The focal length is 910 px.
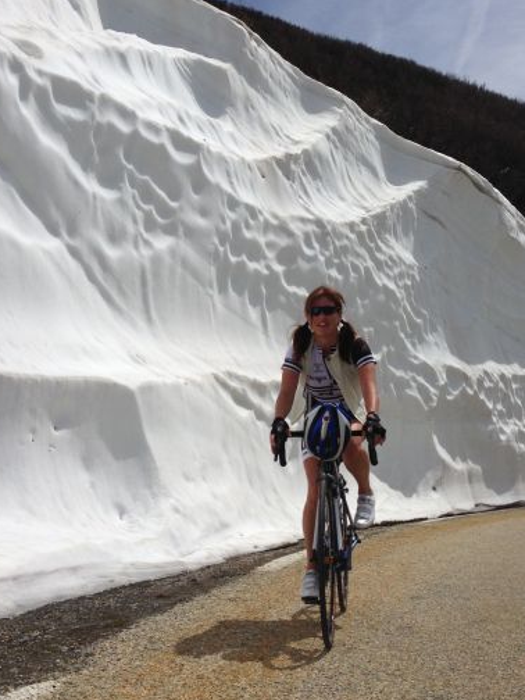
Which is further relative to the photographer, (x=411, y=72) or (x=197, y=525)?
(x=411, y=72)

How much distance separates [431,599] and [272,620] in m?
0.91

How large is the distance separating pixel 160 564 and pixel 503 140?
24052 millimetres

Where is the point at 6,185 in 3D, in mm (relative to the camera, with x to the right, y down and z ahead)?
(-1971, -1266, 6892)

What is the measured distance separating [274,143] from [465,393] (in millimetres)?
4197

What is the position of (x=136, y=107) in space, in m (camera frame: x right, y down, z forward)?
(-1.25, -2.40, 8.88)

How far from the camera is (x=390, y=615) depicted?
169 inches

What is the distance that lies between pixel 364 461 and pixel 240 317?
15.5 feet

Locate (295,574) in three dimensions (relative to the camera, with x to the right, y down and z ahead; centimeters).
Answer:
(19, 134, 546)

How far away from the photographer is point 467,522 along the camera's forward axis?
9035mm

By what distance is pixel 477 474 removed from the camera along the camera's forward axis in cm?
1181

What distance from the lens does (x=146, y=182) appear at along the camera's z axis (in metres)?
8.63

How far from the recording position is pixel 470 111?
28.6m

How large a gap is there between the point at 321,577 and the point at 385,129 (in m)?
11.0

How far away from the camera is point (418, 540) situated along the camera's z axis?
23.5 ft

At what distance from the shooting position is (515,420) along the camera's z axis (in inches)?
522

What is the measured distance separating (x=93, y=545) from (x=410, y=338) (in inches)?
286

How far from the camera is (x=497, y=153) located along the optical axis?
86.9ft

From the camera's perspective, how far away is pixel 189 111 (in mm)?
9957

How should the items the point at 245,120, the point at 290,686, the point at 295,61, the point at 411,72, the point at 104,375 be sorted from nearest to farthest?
the point at 290,686 < the point at 104,375 < the point at 245,120 < the point at 295,61 < the point at 411,72

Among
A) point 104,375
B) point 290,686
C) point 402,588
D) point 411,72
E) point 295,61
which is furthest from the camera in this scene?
point 411,72

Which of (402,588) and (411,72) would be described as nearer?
(402,588)

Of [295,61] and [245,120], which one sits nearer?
[245,120]
